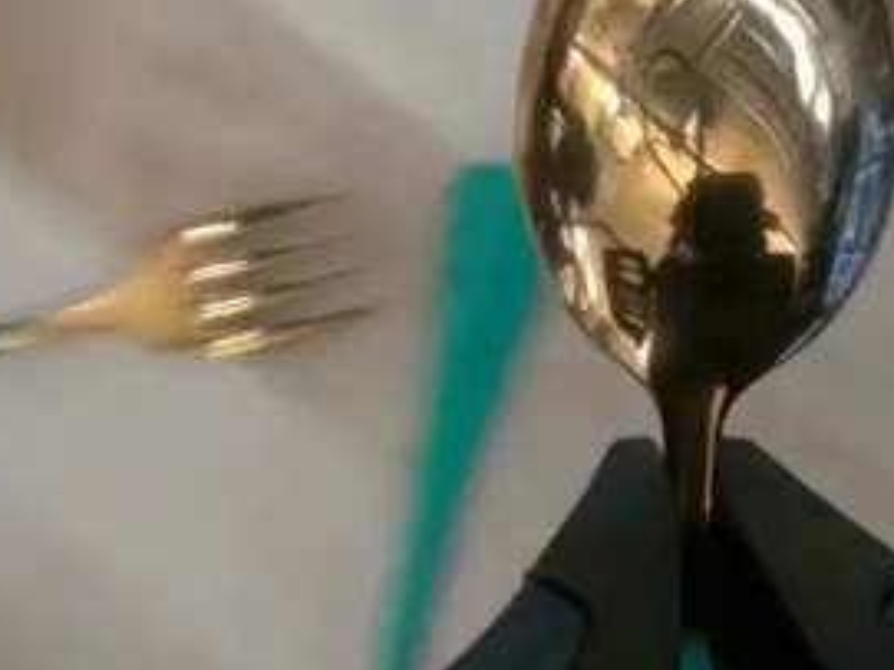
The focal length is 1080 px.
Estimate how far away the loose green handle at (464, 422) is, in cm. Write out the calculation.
Physical span ≈ 8.0 cm
Edge pixels: (430, 641), (505, 165)
Span in pixels = √((505 - 430)² + (641 - 165)²) = 482 px
Distance from the camera = focal length · physical span / span in pixels = 1080 · 8.0 / 482 = 17.9 cm
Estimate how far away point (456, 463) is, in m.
0.17
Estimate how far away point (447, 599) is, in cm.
17.9
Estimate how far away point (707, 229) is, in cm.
9.3
